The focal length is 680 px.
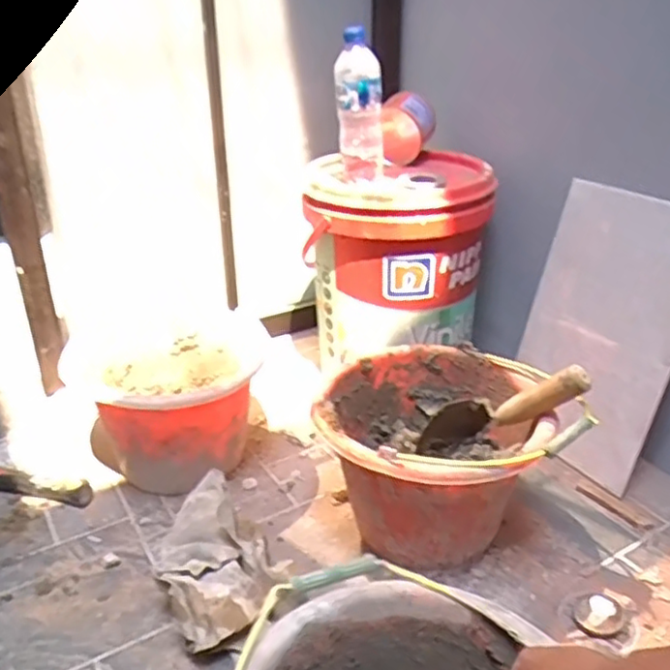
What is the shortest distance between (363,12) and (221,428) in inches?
33.67

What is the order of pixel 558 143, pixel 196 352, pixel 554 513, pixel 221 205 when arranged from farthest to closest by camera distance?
pixel 221 205 → pixel 196 352 → pixel 558 143 → pixel 554 513

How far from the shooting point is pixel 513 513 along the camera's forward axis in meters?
0.924

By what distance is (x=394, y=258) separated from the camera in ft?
3.376

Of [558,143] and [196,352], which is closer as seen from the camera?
[558,143]

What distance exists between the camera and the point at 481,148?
1.231 meters

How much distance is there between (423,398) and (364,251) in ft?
0.795

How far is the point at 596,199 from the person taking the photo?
100.8 centimetres

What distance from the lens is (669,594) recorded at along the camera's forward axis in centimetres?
79.5

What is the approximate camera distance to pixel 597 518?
90.9cm

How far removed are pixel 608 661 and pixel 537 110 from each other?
31.39 inches

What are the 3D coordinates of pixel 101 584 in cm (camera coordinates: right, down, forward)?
(-28.7, 30.6, 83.5)

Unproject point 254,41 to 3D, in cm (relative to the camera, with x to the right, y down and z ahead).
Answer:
(-14.2, -51.7, 119.7)

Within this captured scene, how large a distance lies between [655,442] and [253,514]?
22.95 inches

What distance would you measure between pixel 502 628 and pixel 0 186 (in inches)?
38.13

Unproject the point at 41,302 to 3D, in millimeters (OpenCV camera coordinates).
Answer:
(-498, -55, 1154)

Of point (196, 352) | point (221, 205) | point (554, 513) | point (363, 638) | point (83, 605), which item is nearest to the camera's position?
point (363, 638)

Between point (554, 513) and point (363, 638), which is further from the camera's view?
point (554, 513)

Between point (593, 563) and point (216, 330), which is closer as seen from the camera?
point (593, 563)

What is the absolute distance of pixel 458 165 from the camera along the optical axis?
1.167 metres

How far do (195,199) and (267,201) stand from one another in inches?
5.94

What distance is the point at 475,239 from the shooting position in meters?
1.096

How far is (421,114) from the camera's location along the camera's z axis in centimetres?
116.8
